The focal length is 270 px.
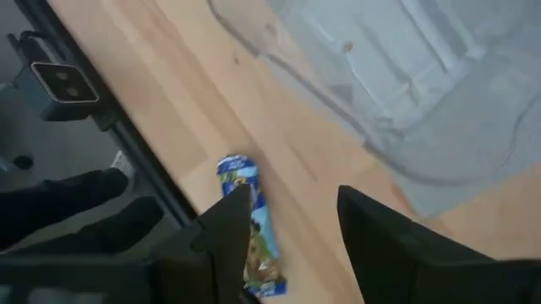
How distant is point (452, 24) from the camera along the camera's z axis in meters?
0.208

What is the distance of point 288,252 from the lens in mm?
272

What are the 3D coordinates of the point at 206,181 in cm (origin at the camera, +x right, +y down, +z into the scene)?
(-6.4, 3.1, 28.4)

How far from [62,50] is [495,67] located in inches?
15.77

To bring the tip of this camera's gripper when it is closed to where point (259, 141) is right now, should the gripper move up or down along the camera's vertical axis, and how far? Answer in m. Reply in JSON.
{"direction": "up", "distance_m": 0.029}

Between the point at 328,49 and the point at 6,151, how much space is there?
4.742ft

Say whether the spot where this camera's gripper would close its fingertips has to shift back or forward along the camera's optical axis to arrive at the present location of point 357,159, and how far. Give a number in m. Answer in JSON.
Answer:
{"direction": "forward", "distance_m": 0.133}

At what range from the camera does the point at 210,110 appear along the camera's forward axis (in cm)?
26.8

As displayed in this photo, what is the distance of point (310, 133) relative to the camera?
24.8 cm

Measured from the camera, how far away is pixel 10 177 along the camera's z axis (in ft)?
3.697

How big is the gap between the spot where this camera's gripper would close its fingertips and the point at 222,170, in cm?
15.1

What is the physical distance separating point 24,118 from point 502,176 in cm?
145.4

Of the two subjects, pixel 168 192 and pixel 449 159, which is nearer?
pixel 449 159

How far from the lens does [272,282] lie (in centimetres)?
26.6

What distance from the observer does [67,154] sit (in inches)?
41.51

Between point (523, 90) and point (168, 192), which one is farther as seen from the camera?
point (168, 192)

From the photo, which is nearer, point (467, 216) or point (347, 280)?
point (467, 216)

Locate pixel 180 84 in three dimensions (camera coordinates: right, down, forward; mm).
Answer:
(-87, -68, 271)

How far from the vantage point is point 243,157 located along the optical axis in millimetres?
255

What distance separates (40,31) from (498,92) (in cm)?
43.6

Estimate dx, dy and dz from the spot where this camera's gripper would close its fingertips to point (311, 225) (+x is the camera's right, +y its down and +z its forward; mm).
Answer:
(33, 53, 153)

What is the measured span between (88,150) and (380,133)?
1.123m

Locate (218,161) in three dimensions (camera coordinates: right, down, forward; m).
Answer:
(-0.050, 0.010, 0.276)

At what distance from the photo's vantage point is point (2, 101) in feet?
3.533
